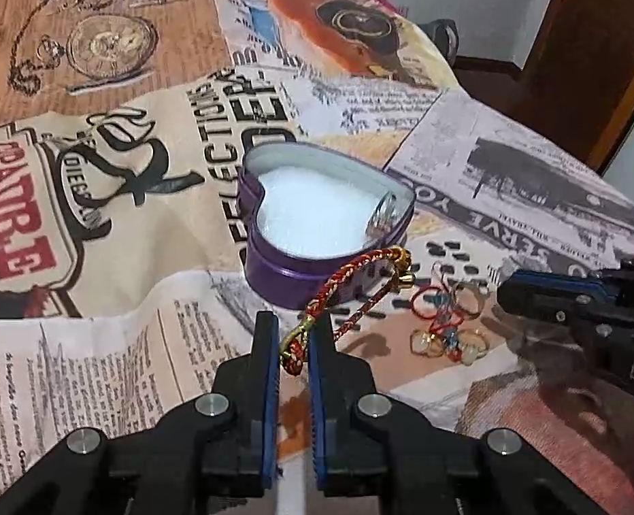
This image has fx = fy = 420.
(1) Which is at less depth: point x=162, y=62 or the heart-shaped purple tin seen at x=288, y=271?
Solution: heart-shaped purple tin seen at x=288, y=271
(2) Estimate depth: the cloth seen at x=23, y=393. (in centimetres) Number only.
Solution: 14.6
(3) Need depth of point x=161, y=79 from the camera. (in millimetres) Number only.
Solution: 449
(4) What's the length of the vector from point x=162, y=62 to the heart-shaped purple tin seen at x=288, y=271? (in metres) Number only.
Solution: 0.413
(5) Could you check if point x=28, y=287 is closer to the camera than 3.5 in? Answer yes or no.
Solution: No
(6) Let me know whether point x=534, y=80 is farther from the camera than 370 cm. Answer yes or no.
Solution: No
